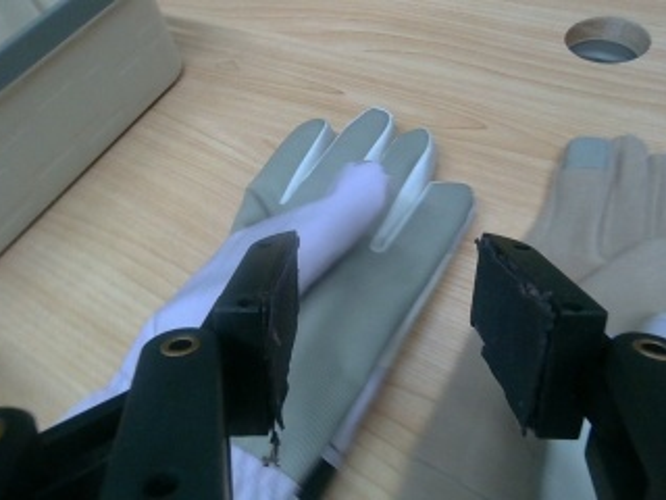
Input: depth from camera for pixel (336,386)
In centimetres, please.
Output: 17.5 cm
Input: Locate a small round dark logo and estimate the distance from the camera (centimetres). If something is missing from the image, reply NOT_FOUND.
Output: NOT_FOUND
